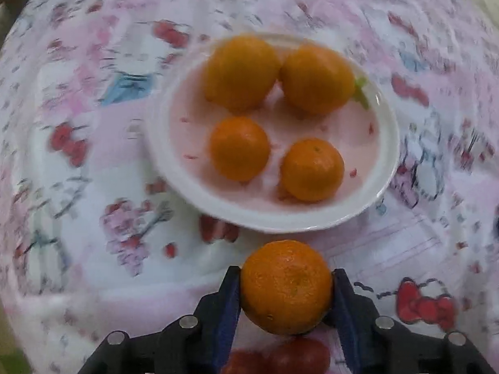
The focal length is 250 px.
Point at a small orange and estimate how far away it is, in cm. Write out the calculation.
Position in the image: (239, 145)
Edges: (221, 174), (256, 123)
Span in the image = sqrt((256 - 221)**2 + (174 - 123)**2) = 62 px
Actual span ~ 3.9 cm
Depth = focal length * actual span / span in the image = 250 * 3.9 / 62 = 15.7 cm
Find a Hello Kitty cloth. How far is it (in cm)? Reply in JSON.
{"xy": [94, 248], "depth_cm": 12.7}
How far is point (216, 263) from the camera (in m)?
0.155
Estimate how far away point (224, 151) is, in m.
0.146
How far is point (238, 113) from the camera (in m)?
0.192
